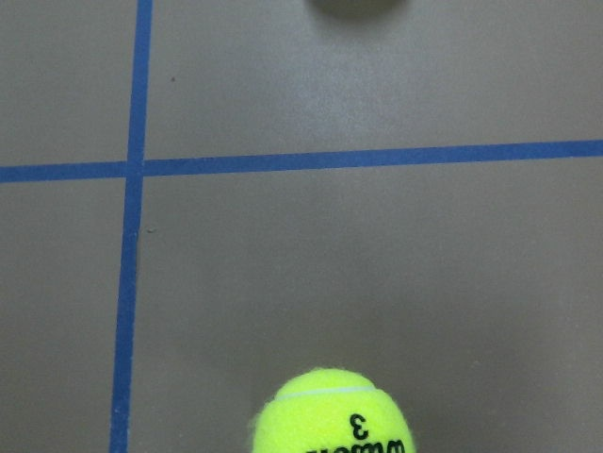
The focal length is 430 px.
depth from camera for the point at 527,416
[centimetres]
22.5 centimetres.

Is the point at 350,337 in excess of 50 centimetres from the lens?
No.

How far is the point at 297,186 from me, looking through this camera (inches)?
10.0 inches.

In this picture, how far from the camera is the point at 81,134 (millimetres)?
264 millimetres.

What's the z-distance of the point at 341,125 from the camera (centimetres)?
26.0 centimetres.

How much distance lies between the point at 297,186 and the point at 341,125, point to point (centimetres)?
4.6 centimetres.

